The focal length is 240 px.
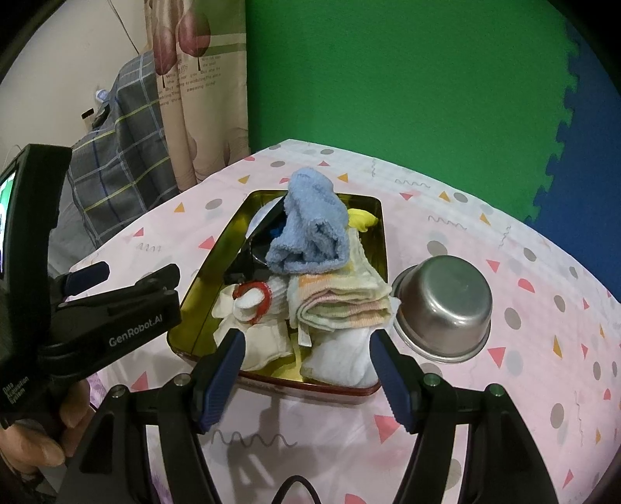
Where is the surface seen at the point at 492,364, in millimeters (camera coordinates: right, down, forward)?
(195, 102, 178)

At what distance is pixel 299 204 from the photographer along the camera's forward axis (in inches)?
6.59

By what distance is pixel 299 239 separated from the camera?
0.526 ft

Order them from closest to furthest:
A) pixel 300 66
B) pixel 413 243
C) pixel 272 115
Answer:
1. pixel 413 243
2. pixel 300 66
3. pixel 272 115

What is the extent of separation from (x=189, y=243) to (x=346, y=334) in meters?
0.271

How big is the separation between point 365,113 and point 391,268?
37.9 centimetres

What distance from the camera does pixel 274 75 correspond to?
497 mm

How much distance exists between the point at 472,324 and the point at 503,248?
21.3cm

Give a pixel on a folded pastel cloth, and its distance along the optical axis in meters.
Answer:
(342, 299), 0.145 meters

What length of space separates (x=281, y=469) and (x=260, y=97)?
0.813m

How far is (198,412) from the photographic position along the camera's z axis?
6.2cm

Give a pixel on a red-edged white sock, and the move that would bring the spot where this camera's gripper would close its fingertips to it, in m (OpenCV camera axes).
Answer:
(252, 299), offset (-0.042, -0.012, 0.048)

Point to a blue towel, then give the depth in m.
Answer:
(311,229), 0.148 m

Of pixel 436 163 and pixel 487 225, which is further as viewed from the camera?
pixel 436 163

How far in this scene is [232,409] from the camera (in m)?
0.173

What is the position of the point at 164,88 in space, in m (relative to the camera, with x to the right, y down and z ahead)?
(-0.323, -0.410, 0.355)

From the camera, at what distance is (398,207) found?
1.172ft

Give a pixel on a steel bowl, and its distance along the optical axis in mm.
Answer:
(446, 302), 190 mm

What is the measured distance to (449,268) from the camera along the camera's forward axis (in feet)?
0.708

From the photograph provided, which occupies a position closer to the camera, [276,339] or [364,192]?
[276,339]

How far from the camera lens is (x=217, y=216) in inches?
14.22
